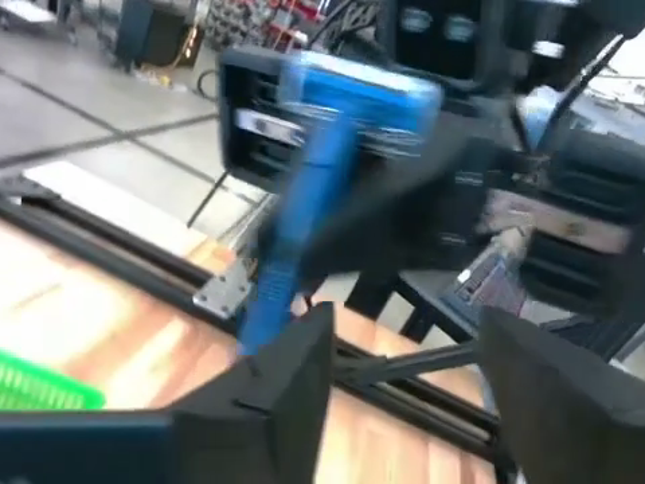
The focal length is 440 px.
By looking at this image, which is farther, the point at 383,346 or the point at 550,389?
the point at 383,346

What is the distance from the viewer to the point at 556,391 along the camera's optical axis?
0.067m

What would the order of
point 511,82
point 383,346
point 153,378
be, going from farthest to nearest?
1. point 383,346
2. point 153,378
3. point 511,82

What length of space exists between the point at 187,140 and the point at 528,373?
3.038 metres

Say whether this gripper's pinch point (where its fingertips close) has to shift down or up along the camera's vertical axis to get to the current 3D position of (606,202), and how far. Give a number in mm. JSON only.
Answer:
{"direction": "up", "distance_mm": 34}

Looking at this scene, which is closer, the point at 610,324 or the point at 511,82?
the point at 511,82

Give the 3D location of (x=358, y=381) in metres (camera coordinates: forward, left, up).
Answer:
(0.550, -0.046, -0.177)

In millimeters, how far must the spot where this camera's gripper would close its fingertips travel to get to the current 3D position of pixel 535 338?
33

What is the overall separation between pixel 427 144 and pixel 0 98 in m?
2.785

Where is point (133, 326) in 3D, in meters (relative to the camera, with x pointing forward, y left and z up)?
(0.519, 0.213, -0.096)

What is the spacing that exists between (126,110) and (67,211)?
252.4 cm

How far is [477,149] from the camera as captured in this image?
14.2 cm

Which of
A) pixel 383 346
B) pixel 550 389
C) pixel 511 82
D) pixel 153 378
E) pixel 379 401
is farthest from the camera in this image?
pixel 383 346

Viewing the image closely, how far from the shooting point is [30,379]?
0.367m

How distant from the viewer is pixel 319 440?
8.8 cm

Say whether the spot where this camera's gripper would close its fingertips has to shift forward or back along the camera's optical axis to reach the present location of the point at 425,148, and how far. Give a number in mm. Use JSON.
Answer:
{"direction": "forward", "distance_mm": 39}

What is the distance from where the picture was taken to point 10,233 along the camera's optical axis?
568mm

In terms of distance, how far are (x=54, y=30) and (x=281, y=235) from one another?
159.79 inches

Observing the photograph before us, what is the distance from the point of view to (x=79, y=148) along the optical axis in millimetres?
2222

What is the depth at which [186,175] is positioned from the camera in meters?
2.453

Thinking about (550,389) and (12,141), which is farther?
(12,141)

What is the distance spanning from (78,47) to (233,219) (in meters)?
2.324

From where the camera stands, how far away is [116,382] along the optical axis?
44.8 centimetres

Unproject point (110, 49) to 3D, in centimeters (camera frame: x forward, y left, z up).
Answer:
(349.7, 160.1, 147.2)

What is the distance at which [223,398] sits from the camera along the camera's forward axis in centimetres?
6.3

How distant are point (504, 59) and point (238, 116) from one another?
0.392ft

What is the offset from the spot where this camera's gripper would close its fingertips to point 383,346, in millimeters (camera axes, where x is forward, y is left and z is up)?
(576, -76, -145)
